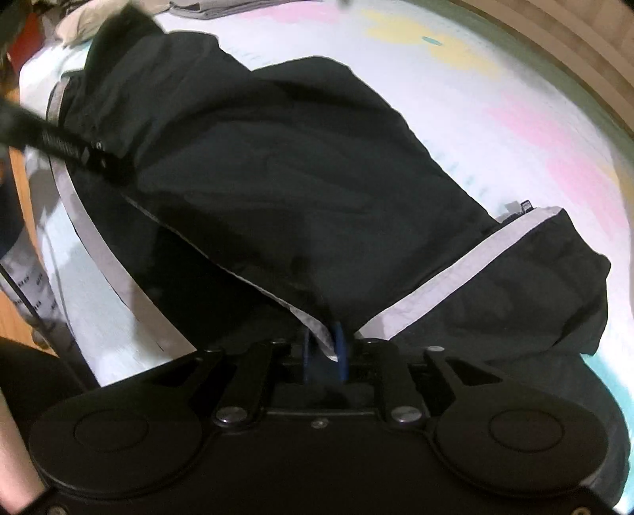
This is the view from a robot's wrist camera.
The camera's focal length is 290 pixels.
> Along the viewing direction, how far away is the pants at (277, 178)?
19 centimetres
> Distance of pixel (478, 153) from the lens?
28 centimetres
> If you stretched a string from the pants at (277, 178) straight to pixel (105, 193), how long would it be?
15 centimetres
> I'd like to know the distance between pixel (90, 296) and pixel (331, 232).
17 centimetres
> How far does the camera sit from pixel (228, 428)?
5 centimetres
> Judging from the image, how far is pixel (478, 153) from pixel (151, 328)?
34 centimetres
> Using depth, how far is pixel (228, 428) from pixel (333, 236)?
14 centimetres
